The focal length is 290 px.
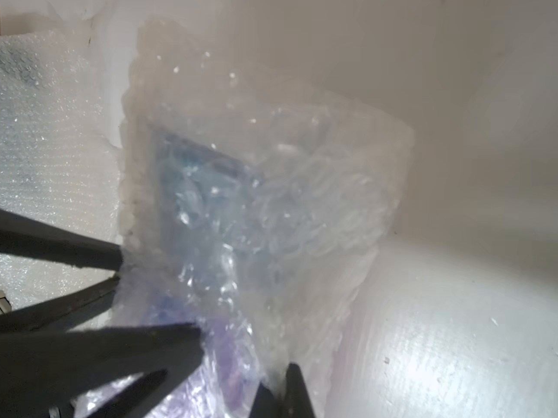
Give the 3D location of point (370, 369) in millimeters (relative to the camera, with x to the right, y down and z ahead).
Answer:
(49, 80, 152)

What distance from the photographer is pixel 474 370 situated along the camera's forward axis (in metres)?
0.127

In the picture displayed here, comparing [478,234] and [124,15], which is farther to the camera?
[124,15]

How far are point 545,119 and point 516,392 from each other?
0.336ft

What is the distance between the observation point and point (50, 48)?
0.318 m

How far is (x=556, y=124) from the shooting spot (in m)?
0.109

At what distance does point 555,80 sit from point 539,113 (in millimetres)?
11

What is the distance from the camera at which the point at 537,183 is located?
0.113 m

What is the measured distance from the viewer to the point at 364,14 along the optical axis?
14.4 cm

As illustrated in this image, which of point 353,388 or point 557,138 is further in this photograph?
point 353,388

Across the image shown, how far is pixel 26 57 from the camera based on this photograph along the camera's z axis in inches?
13.02

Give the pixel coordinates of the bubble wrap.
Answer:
[260, 189]

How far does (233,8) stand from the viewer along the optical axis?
186 millimetres

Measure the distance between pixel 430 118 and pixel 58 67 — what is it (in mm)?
375

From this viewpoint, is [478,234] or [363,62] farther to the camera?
[363,62]

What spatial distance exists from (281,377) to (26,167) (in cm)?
43.3

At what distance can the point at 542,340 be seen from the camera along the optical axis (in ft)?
0.374

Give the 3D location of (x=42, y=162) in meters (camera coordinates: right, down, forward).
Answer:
(-0.287, -0.053, 0.348)
